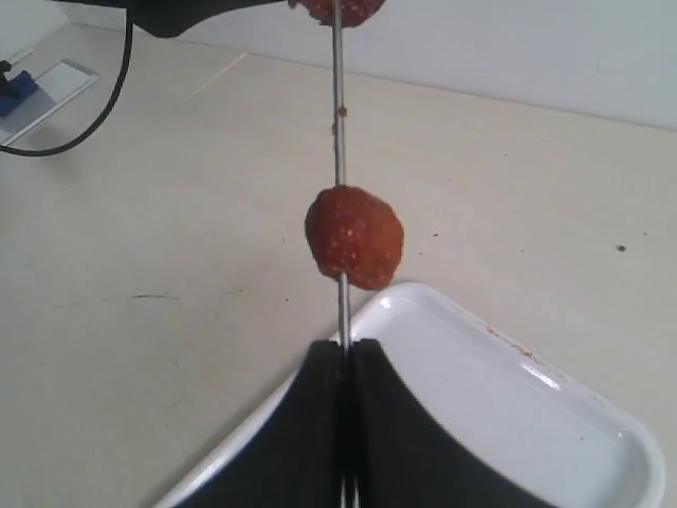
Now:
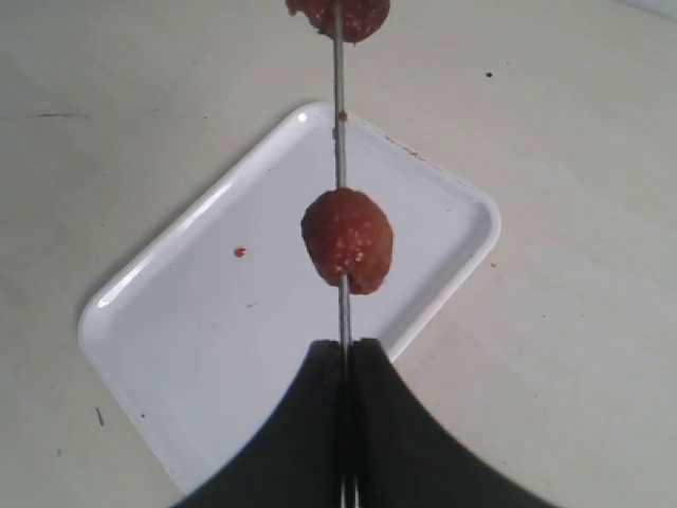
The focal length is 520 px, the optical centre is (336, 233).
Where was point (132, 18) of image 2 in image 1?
[231, 198]
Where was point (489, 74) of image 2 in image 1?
[621, 248]
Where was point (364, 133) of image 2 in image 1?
[460, 323]
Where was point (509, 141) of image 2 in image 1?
[662, 339]
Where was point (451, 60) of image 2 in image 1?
[567, 231]
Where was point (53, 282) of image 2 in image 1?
[106, 495]
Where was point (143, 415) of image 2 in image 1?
out of view
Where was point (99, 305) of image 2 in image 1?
out of view
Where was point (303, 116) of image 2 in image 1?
[386, 302]
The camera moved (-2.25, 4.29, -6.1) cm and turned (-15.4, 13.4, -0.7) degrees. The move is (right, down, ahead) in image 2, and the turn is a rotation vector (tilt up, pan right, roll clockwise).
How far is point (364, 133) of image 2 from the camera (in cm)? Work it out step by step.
In image 1: (460, 323)
Lens distortion: small
Without the rotation = (460, 323) rotated by (15.4, -13.4, 0.7) degrees = (335, 182)
Parallax in y = 182 - 133 = 49 px
Pixels from centre = 182 - 233 = -51 px
Depth = (focal length * move down - pixels from centre * move ahead) / parallax = (520 * 4.29 - (-51) * (-6.1)) / 49 = (2230.8 - 311.1) / 49 = 1919.7 / 49 = 39.2 cm
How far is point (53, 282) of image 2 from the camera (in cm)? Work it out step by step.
In image 1: (106, 495)
Lens distortion: small
Without the rotation = (106, 495) rotated by (15.4, -13.4, 0.7) degrees = (-29, 357)
Parallax in x = -29 - 53 = -82 px
Pixels from centre = -29 - 336 = -365 px
Depth = (focal length * move right - pixels from centre * move ahead) / parallax = (520 * (-2.25) - (-365) * (-6.1)) / (-82) = (-1170 - 2226.5) / (-82) = -3396.5 / (-82) = 41.4 cm
